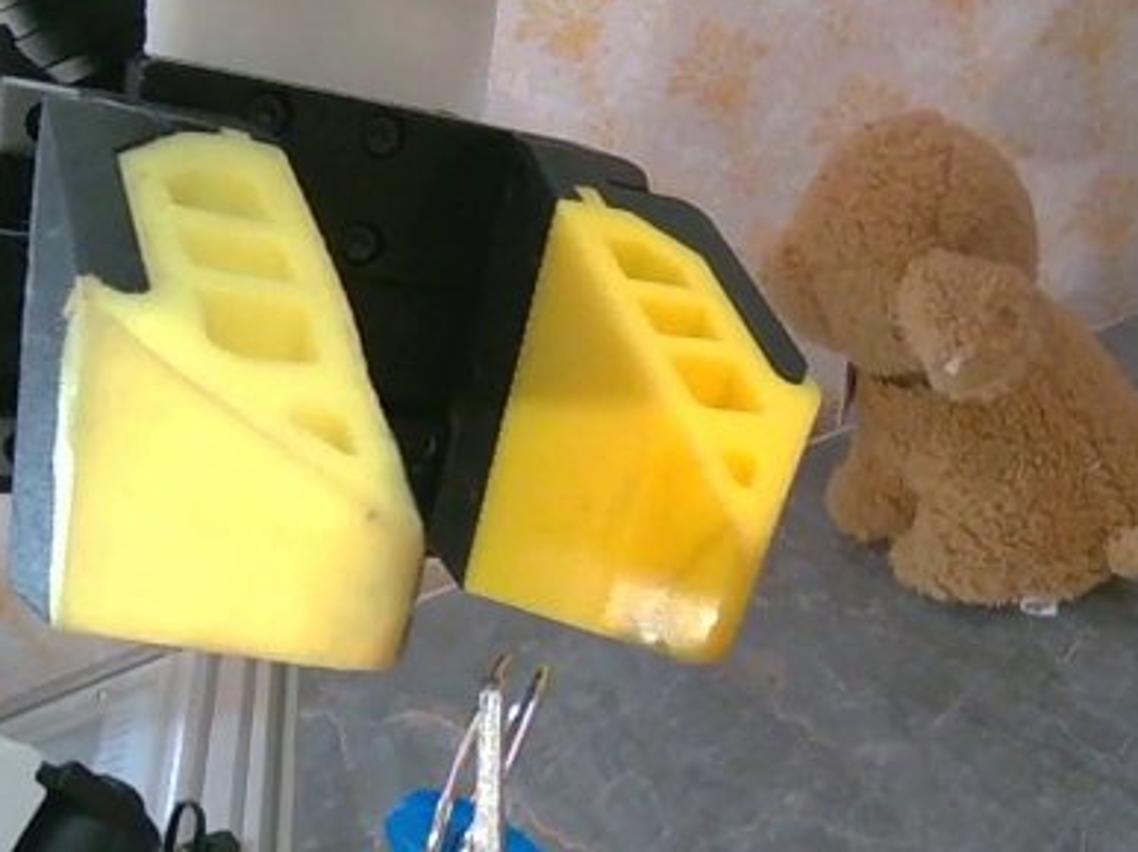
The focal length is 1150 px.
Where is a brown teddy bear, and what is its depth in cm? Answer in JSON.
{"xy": [980, 395], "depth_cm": 43.9}
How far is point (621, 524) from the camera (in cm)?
13.0
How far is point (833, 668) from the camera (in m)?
0.569
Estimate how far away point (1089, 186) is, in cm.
72.3
